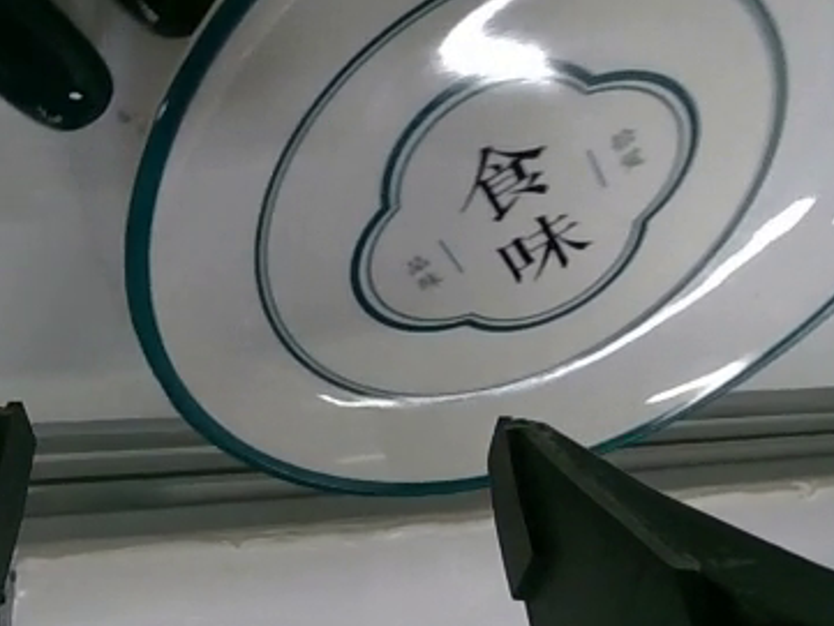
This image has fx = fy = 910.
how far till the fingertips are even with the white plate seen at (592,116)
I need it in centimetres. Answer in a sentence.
Counting only the direction the gripper points, the white plate seen at (592,116) is ahead of the jaw tips by 6.8 centimetres.

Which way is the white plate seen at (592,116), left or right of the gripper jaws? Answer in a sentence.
Aligning the TCP with the white plate seen at (592,116) requires a shift to the right.

